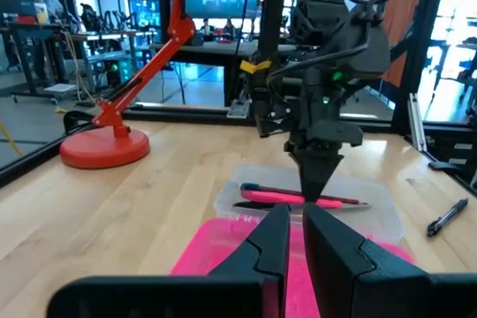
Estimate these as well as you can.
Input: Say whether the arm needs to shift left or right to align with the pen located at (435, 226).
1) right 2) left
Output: 1
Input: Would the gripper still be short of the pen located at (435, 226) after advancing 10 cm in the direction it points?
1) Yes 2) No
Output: 1
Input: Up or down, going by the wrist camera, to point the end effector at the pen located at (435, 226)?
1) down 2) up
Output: 1
